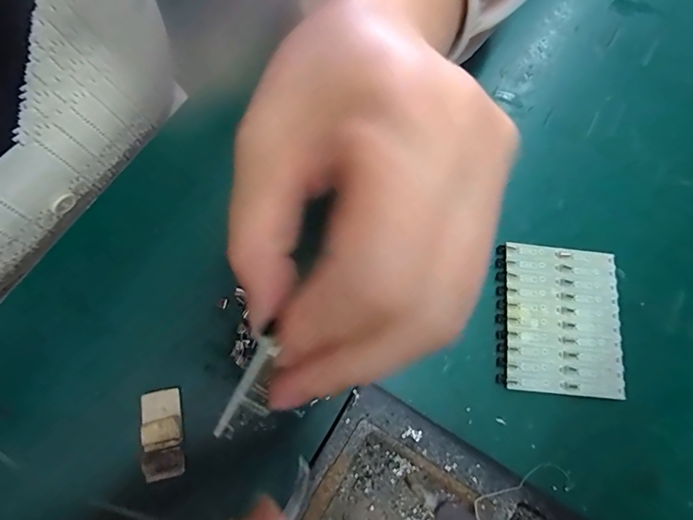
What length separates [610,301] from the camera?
8.89 inches

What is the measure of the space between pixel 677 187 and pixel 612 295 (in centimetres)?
9.1

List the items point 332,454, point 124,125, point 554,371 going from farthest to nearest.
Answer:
point 124,125 → point 554,371 → point 332,454

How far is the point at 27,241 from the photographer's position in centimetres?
22.7

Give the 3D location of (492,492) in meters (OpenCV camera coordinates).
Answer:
(0.069, 0.110, 0.190)

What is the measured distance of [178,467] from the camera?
0.189m

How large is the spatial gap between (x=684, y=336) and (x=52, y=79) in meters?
0.369

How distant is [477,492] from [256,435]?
110 millimetres

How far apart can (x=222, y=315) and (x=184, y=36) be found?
0.612ft

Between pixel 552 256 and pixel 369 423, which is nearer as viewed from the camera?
pixel 369 423

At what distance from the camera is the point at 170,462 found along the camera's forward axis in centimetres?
18.7

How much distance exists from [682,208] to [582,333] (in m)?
0.110

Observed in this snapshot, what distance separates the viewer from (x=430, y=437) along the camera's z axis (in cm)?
19.5

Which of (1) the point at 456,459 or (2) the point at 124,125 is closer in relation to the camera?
(1) the point at 456,459

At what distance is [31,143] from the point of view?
0.205 m

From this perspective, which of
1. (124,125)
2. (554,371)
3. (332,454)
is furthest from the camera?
(124,125)

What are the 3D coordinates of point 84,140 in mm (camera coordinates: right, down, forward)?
(-146, -67, 223)

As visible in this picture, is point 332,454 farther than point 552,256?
No

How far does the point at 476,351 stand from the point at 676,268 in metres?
0.133

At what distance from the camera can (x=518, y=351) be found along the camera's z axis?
21.4 centimetres

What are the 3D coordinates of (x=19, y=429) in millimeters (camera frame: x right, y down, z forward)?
(-158, 81, 193)

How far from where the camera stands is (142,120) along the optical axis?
9.69 inches

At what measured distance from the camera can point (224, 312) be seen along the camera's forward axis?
0.685 ft
